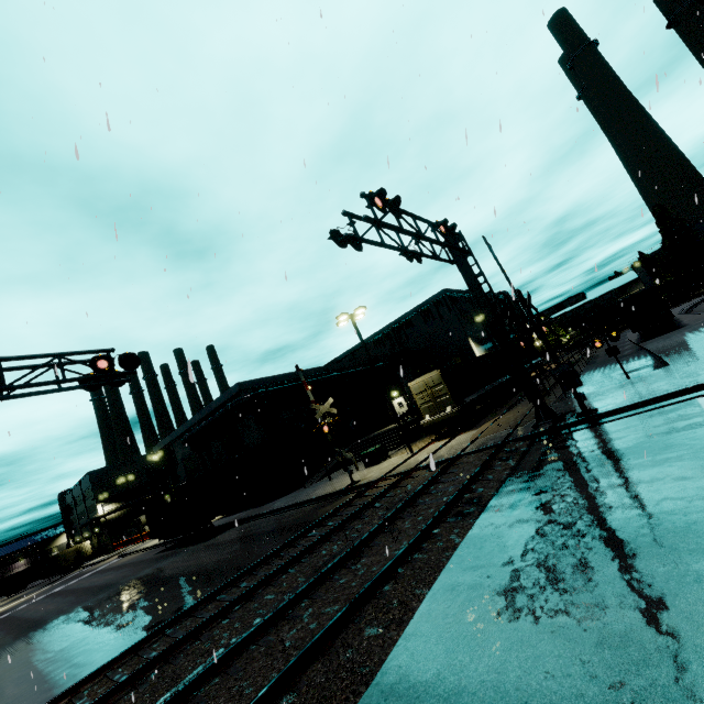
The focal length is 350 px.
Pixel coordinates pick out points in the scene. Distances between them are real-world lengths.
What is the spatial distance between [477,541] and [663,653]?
4049 millimetres

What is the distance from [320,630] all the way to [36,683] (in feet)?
35.9

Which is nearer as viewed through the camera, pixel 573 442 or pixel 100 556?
pixel 573 442

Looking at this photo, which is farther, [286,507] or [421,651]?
[286,507]

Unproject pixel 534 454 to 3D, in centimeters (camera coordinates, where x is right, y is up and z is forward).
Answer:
(598, -338, 1157)

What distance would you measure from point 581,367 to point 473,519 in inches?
1026

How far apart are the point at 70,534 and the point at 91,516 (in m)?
17.3

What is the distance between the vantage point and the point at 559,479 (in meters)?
8.67

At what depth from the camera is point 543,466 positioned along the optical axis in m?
10.0

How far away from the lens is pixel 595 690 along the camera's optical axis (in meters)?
3.32

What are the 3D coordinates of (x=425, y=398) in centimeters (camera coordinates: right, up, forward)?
(484, -309, 2328)

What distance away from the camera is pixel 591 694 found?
3.30m

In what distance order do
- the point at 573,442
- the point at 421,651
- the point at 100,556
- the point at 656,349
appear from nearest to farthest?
the point at 421,651 < the point at 573,442 < the point at 656,349 < the point at 100,556

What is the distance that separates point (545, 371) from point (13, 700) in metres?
44.8

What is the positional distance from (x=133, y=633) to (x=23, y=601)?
50768 mm

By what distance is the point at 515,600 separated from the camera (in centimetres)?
504

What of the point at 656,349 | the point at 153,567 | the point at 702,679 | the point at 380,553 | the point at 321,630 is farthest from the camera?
the point at 153,567

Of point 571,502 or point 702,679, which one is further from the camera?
point 571,502

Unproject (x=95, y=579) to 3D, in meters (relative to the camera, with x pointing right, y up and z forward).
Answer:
(-23.67, -20.93, 32.44)

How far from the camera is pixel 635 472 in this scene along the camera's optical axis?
7.30 m

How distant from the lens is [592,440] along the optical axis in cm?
1046

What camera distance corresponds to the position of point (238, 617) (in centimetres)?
854

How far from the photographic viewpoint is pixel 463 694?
389 centimetres
